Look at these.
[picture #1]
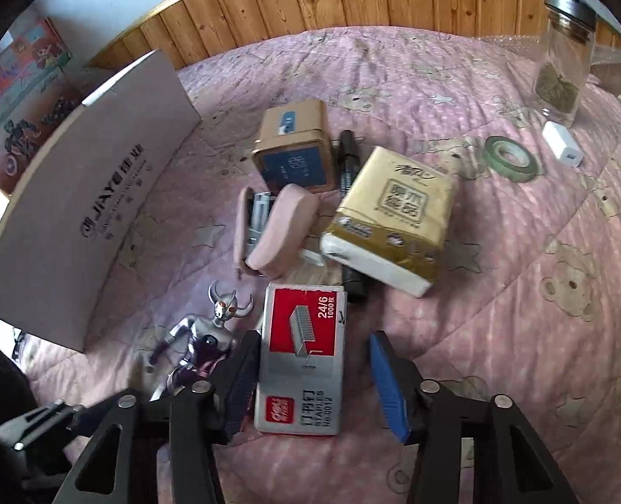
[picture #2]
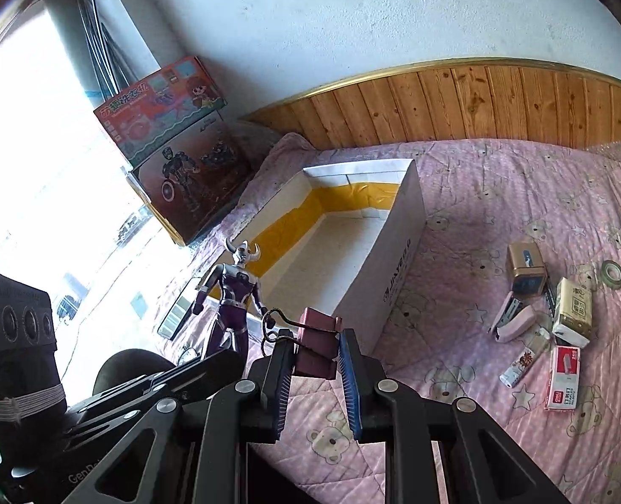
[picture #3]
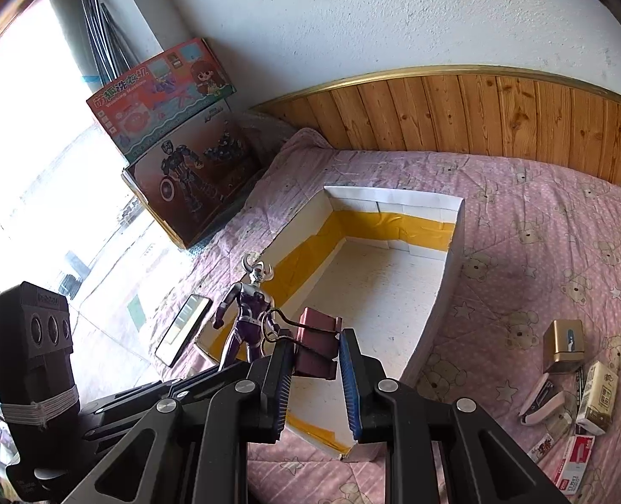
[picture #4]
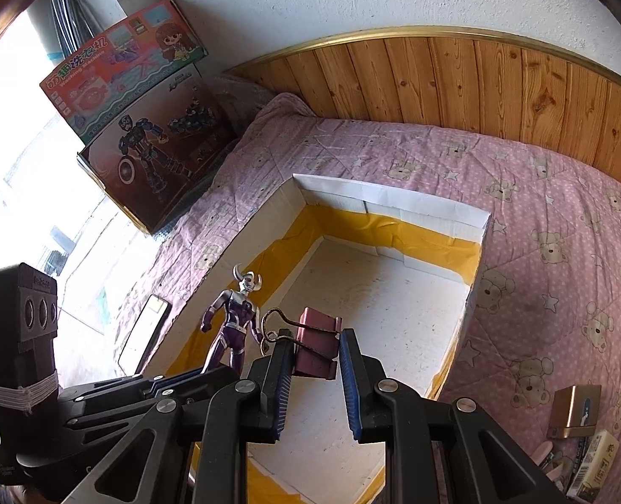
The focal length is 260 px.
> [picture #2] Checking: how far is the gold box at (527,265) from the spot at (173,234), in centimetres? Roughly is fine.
approx. 94 cm
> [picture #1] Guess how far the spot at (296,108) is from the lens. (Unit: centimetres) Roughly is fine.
approx. 16 cm
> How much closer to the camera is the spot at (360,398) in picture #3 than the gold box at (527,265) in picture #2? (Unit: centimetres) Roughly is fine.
16 cm
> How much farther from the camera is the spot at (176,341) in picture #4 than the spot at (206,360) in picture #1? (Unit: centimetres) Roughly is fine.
10 cm
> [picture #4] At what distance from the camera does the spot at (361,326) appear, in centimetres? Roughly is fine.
approx. 29 cm
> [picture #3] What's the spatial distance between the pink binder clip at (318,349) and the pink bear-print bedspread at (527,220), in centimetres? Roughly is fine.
approx. 46 cm
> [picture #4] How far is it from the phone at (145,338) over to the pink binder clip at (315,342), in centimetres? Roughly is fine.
approx. 44 cm
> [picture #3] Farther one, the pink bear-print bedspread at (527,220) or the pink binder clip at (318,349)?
the pink bear-print bedspread
